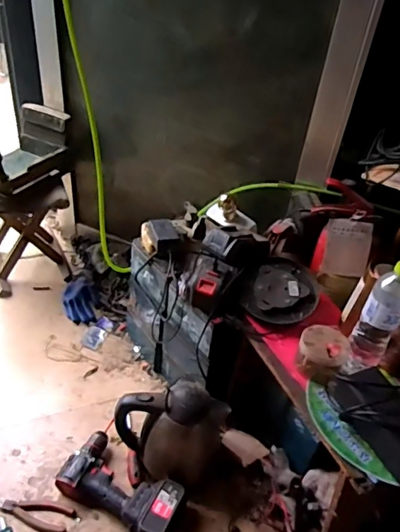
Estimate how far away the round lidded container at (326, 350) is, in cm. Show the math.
Edges: (323, 325), (323, 383)
Actual span: about 10.3 cm
Apparent span = 383 - 325 = 58 px
Focal length: about 490 px
Depth = focal length * actual span / apparent span = 490 * 10.3 / 58 = 87.0 cm
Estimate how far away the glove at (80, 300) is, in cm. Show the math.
Edges: (79, 275), (79, 325)
Actual span: about 13.7 cm
Apparent span = 325 - 275 = 50 px
Depth = focal length * actual span / apparent span = 490 * 13.7 / 50 = 134.3 cm
